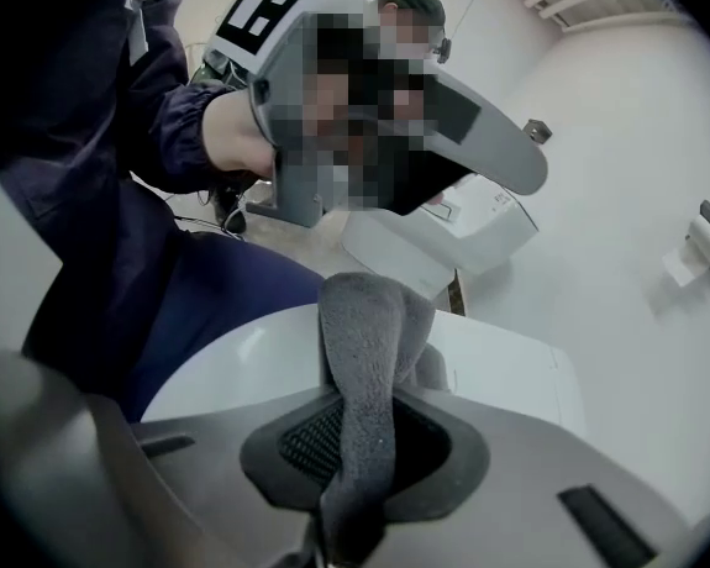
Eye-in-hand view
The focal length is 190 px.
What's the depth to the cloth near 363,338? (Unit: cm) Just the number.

9.8

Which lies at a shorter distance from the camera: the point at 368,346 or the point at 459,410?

point at 459,410

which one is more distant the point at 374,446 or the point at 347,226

point at 347,226

